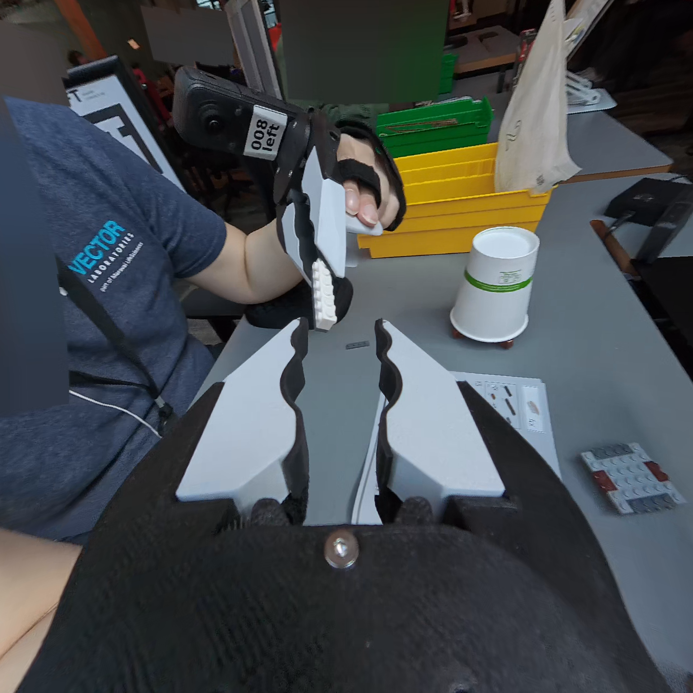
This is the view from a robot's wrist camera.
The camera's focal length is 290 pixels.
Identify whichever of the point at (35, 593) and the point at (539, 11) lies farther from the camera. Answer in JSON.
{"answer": "point at (539, 11)"}
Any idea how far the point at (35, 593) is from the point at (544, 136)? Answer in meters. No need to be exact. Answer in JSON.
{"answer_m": 0.67}
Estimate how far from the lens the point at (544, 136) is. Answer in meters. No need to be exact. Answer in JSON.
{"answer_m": 0.38}
